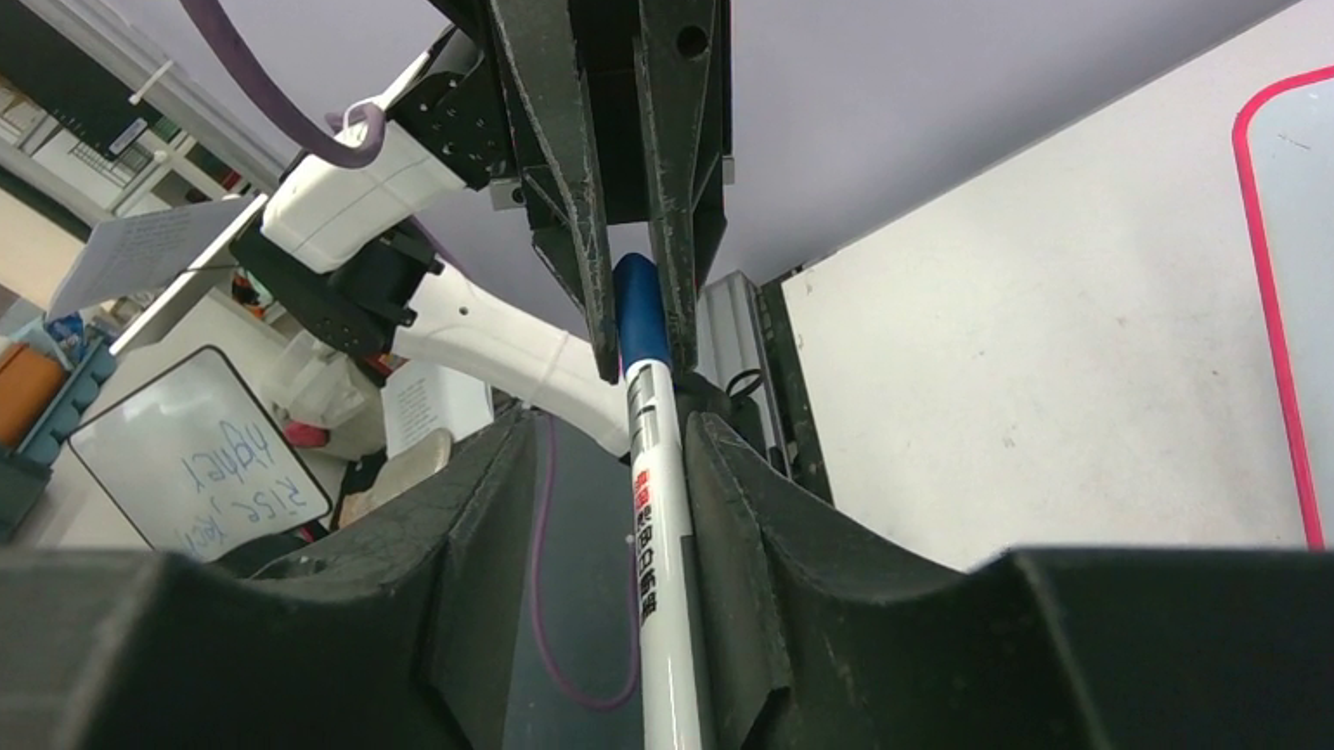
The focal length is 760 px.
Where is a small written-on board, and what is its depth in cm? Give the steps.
Pixel: (198, 456)
Edges: (137, 388), (247, 541)
Size in pixels = √((247 - 137)² + (541 - 388)²) = 188 px
Real size ≈ 29.0 cm
Depth = focal length · real size / size in pixels = 760 · 29.0 / 188 = 117.2 cm
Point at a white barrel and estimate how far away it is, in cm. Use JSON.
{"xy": [662, 525], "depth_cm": 12.7}
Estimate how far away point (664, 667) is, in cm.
10.8
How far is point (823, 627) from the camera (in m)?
0.049
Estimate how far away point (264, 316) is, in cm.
289.4
